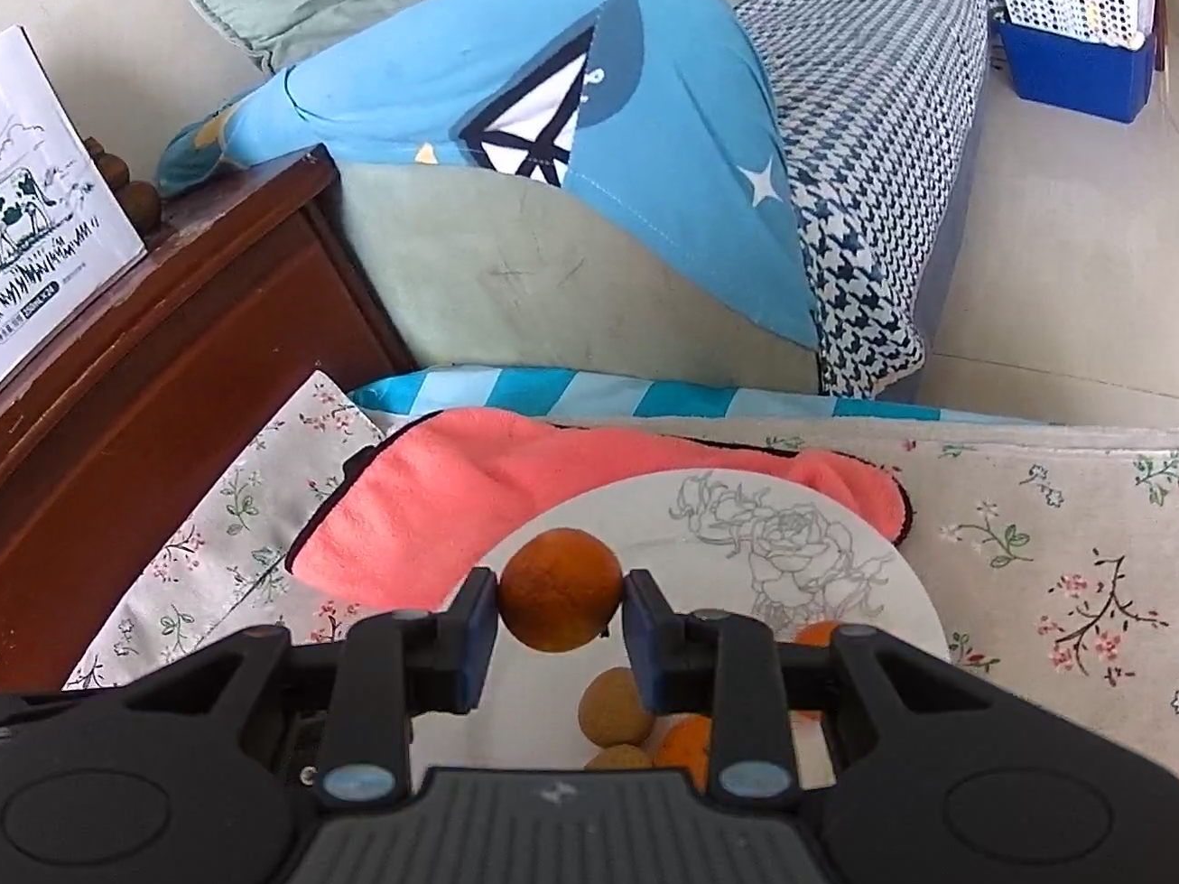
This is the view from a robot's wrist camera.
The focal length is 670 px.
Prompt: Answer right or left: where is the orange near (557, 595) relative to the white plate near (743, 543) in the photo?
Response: Left.

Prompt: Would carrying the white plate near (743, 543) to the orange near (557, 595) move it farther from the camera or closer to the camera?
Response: Closer.

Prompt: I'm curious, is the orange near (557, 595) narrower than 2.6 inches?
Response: Yes.

